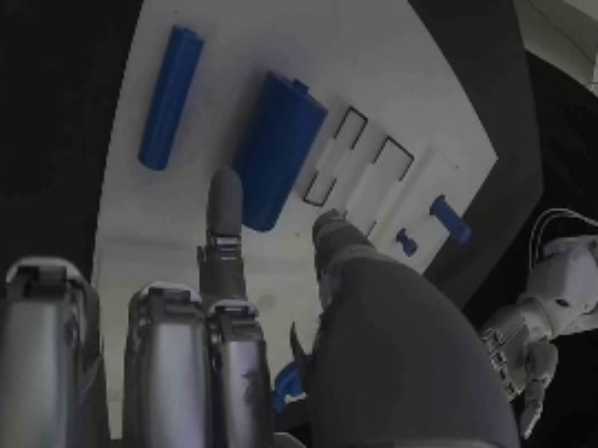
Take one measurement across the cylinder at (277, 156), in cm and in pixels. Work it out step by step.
True span ≈ 3.0 cm
Edges: (242, 142), (301, 166)
Span in pixels = sqrt((301 - 242)^2 + (166 - 142)^2) = 64 px
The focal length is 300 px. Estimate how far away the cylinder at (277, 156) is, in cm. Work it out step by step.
Distance from the camera = focal length * true span / span in pixels = 300 * 3.0 / 64 = 14.1 cm
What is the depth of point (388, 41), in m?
0.155
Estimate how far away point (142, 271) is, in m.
0.160
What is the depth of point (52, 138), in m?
0.110
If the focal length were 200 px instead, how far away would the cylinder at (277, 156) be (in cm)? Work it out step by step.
Distance from the camera = focal length * true span / span in pixels = 200 * 3.0 / 64 = 9.4 cm
